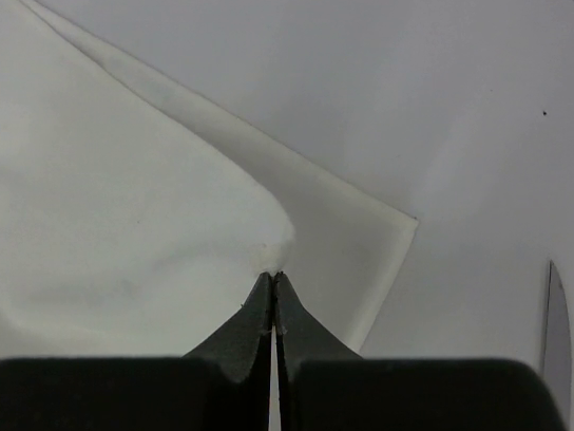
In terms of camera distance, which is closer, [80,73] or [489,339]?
[489,339]

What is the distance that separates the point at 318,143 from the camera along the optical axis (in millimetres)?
272

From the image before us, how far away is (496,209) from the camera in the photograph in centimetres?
26.6

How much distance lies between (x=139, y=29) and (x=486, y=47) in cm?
23.5

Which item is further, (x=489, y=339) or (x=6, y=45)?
(x=6, y=45)

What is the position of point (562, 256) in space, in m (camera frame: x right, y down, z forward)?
(0.174, 0.026, 0.262)

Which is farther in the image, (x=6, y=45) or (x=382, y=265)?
(x=6, y=45)

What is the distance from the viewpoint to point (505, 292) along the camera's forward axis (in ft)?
0.852

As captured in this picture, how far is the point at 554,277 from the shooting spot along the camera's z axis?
260 mm

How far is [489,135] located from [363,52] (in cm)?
9.9

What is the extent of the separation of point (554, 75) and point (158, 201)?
0.273 m

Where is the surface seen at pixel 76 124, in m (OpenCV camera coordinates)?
(-0.142, -0.062, 0.276)

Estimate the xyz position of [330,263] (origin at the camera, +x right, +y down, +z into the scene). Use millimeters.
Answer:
(28, 31, 262)

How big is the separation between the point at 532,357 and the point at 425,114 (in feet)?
0.548

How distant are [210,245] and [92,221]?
0.081 metres

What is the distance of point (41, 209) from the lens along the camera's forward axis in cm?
27.0

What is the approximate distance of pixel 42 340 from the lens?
0.855 ft

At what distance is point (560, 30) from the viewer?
0.279 metres

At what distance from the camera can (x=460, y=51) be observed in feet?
0.911

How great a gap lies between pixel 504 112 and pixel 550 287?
11.6 centimetres

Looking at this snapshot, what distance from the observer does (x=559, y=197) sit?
0.873 feet
